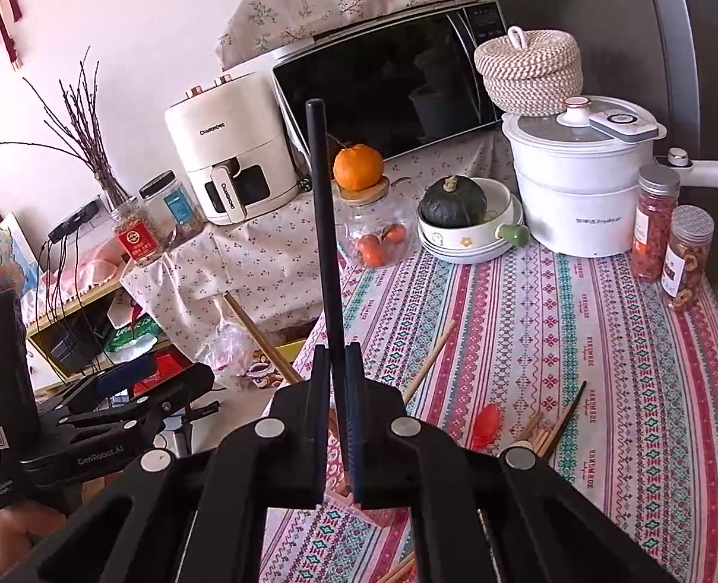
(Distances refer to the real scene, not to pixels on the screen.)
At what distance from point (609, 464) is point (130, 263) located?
37.99 inches

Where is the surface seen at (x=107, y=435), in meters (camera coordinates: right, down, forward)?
(-0.113, 0.068, 0.129)

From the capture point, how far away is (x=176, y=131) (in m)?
0.622

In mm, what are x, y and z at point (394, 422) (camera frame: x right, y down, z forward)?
(9, 31, 84)

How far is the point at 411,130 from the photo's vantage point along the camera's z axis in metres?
0.628

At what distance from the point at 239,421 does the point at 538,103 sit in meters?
0.912

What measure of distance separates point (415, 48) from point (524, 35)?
0.202 metres

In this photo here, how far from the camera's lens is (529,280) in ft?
1.525

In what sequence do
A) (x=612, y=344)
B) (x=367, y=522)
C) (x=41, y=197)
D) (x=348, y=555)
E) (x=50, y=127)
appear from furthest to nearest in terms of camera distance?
1. (x=41, y=197)
2. (x=50, y=127)
3. (x=612, y=344)
4. (x=367, y=522)
5. (x=348, y=555)

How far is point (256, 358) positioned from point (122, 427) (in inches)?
28.05

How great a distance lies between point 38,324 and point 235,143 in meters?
0.843

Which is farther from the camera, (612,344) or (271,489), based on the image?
(612,344)

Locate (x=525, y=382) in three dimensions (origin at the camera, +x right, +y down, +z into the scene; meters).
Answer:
(0.181, 0.101, 0.361)

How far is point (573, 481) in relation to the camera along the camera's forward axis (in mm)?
258

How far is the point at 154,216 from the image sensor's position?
2.333ft

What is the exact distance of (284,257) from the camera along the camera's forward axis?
29.67 inches

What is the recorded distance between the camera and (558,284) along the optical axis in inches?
17.26

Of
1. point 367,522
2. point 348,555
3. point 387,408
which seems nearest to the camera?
point 387,408

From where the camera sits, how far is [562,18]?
51.3cm

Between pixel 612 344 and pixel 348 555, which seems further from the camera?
pixel 612 344

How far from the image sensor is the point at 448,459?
0.230ft

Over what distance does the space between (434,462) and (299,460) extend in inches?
1.16
